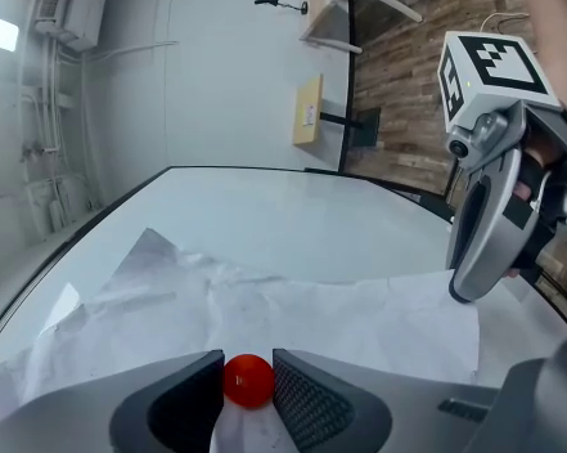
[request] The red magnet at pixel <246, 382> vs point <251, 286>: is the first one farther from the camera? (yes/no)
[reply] no
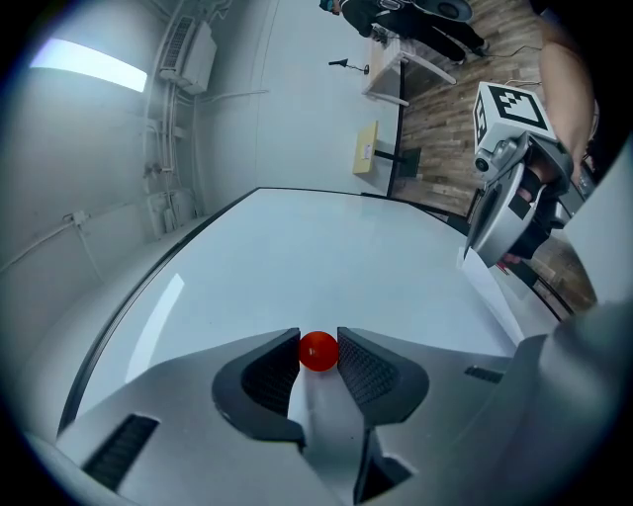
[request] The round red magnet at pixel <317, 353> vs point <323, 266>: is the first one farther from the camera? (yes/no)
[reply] no
